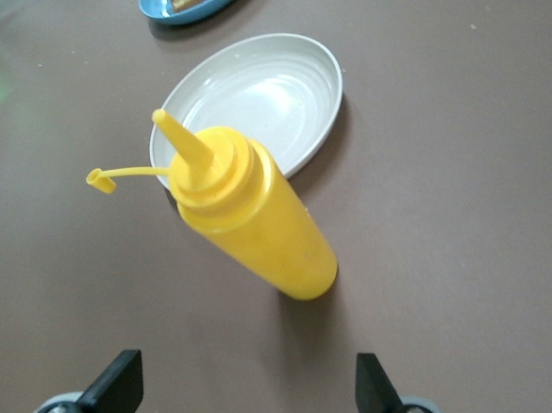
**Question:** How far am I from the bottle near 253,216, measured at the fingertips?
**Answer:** Around 6.6 centimetres.

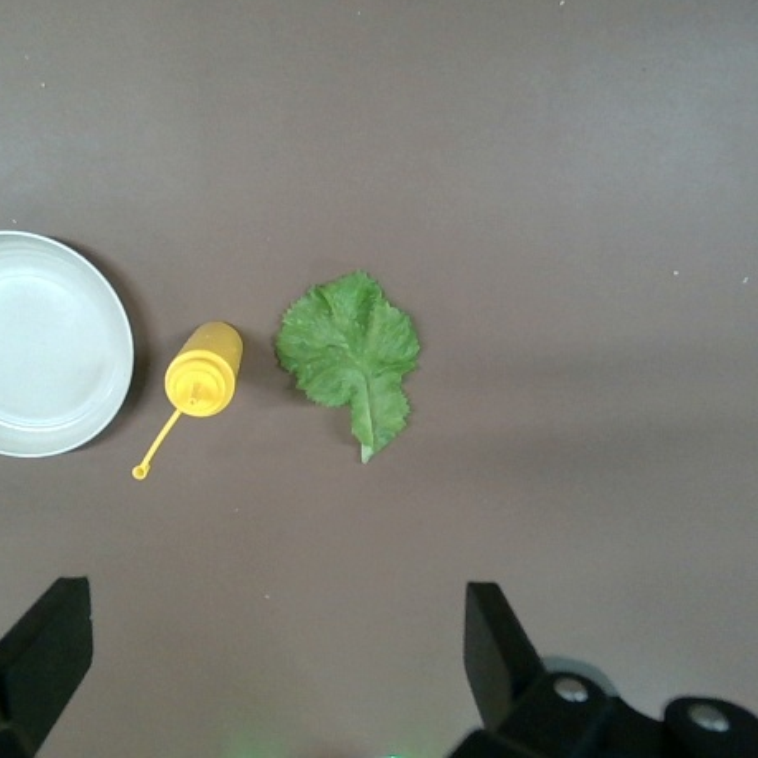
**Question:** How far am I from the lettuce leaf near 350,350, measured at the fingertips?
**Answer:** Around 39.1 centimetres.

